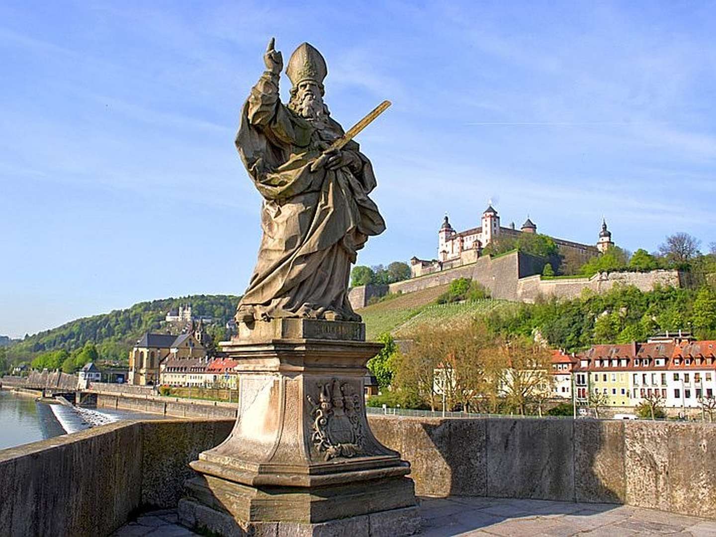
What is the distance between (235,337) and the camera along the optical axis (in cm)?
552

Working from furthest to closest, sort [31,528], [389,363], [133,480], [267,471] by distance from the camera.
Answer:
[389,363], [133,480], [267,471], [31,528]

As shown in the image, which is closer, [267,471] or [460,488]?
[267,471]

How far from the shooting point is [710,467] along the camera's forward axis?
18.3ft

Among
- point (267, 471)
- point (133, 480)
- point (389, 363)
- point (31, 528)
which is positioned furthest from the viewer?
point (389, 363)

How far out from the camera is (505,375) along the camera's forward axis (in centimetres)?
4638

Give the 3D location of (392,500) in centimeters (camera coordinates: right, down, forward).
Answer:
(25, 170, 494)

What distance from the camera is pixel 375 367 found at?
59.2m

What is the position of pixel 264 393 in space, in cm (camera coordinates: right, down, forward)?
(-69, 92, 501)

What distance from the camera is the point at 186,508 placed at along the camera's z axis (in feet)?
16.7

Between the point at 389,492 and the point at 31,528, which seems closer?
the point at 31,528

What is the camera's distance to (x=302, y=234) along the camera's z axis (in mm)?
5219

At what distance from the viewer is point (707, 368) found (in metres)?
56.1

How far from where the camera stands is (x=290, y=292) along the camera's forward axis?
5152mm

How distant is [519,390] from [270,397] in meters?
42.4

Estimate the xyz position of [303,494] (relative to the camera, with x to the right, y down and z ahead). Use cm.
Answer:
(-37, 152, 453)

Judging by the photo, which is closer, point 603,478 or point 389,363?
point 603,478

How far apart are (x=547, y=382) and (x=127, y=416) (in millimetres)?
38229

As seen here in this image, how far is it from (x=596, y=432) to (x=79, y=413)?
70.0 metres

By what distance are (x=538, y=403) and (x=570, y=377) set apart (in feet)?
66.9

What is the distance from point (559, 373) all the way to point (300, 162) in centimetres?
6484

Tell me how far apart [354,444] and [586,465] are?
8.18 ft

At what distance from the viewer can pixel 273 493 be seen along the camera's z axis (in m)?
4.56
